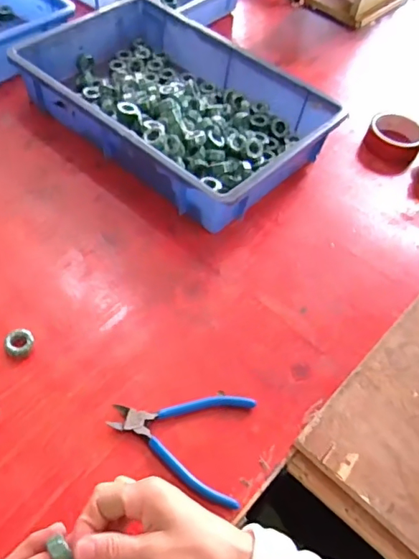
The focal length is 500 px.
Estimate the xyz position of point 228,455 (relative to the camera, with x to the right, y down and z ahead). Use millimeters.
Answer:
(19, 180, 499)

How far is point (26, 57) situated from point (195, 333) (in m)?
0.51

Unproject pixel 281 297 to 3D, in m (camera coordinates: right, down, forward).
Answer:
(0.088, 0.024, 0.629)

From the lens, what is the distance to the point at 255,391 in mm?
542

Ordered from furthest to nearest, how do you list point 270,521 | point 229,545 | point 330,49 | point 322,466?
point 330,49, point 270,521, point 322,466, point 229,545

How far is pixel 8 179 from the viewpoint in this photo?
68.7cm

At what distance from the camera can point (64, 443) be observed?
0.48m

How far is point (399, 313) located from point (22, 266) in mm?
465

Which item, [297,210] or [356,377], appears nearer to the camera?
[356,377]

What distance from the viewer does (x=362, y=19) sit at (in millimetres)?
1060

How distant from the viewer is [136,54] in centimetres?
88.5

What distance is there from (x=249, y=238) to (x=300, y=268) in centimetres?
7.9

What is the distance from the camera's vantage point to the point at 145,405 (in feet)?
1.67

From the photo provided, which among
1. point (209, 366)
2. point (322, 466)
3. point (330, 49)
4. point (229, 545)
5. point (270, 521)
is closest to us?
point (229, 545)

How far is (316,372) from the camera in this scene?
566 mm

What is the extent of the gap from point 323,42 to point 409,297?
2.071 ft

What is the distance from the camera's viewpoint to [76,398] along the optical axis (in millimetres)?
509

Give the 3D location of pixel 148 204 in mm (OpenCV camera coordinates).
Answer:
(-86, -102, 692)

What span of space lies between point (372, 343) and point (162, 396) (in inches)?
10.07

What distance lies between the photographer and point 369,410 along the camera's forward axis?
0.54 m

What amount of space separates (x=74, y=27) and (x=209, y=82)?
23.7 centimetres

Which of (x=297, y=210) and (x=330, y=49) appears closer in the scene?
(x=297, y=210)

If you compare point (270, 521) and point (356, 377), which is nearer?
point (356, 377)
